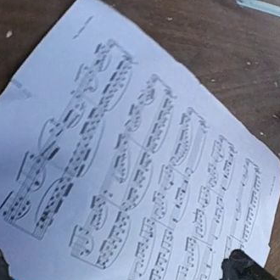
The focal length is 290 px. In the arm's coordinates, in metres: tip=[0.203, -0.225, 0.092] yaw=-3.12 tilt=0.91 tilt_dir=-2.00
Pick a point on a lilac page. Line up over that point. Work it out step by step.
Lilac page: pixel (114, 163)
Spot straight below the gripper: (52, 250)
Error right in the image ≈ 0.040 m
Error up in the image ≈ 0.058 m
Image right, in the arm's axes = (cos(yaw), sin(yaw)) = (cos(-3.12), sin(-3.12)) = (-1.000, -0.022)
Image up, in the arm's axes = (-sin(yaw), cos(yaw)) = (0.022, -1.000)
Move = error right × image right + error up × image up = 0.040 × (-1.000, -0.022) + 0.058 × (0.022, -1.000) = (-0.039, -0.059) m
Target = tip + move = (0.203, -0.225) + (-0.039, -0.059) = (0.164, -0.284) m
Distance to move = √((-0.039)² + (-0.059)²) = 0.071 m
Lined up already (within 0.02 m)? 0.071 ≥ 0.02, so no
